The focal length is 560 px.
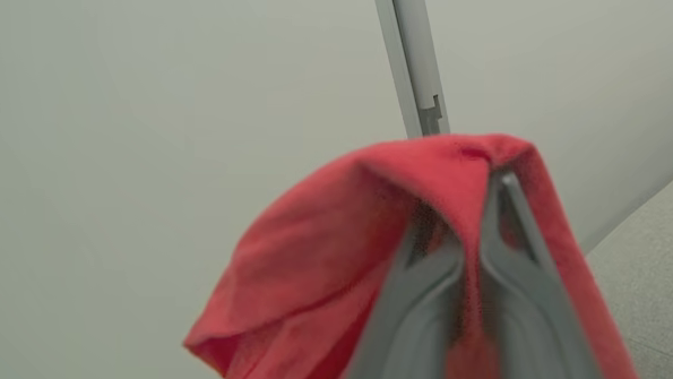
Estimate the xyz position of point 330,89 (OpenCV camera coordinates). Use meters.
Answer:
(-0.005, -0.118, 0.667)

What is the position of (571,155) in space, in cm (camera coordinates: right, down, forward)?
(41.9, -5.9, 93.1)

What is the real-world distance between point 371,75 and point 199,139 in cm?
21.6

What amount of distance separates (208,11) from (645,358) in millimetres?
523

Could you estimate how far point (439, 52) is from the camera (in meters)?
0.737

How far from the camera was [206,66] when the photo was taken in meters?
0.591

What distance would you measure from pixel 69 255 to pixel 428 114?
1.411 feet

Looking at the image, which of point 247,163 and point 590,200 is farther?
point 590,200

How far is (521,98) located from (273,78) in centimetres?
41.5

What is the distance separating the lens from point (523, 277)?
2.80 inches

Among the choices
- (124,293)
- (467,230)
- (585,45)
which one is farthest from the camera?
(585,45)

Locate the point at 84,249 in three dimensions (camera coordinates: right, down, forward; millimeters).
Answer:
(-220, 52, 571)

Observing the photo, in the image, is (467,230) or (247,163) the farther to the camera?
(247,163)

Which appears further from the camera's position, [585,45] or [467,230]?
[585,45]

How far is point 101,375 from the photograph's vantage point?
59.9cm

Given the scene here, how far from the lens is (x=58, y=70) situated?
0.531m

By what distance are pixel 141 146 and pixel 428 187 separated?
0.526 m

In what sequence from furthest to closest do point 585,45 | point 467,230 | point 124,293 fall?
point 585,45 → point 124,293 → point 467,230

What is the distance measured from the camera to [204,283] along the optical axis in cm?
63.2

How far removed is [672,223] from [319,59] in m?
0.440

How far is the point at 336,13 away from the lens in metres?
0.650

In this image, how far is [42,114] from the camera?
533 mm

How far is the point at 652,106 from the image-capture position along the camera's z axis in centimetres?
104.9
